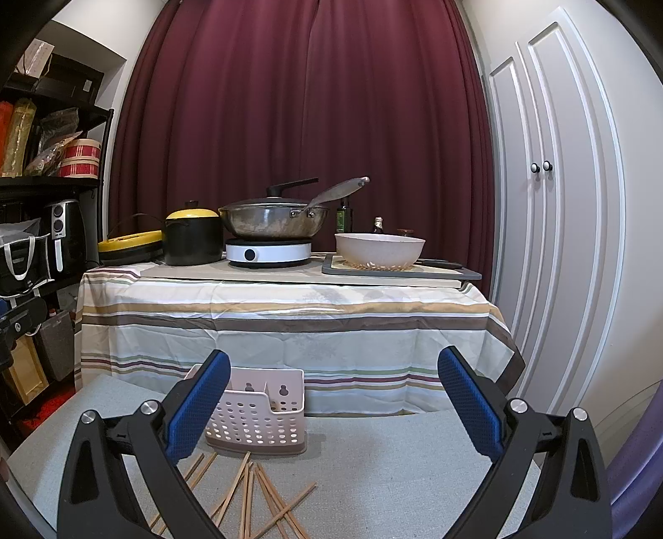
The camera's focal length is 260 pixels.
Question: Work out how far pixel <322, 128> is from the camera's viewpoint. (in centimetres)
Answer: Looks like 90.9 cm.

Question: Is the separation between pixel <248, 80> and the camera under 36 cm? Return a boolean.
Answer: false

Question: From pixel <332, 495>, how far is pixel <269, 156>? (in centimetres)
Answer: I get 109.6 cm.

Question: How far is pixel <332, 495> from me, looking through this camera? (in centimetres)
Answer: Maybe 26.3 cm.

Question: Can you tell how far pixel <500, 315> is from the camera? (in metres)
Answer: It's roughly 0.493 m from the lens.

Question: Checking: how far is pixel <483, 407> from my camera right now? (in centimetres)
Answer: Close to 6.5 cm.

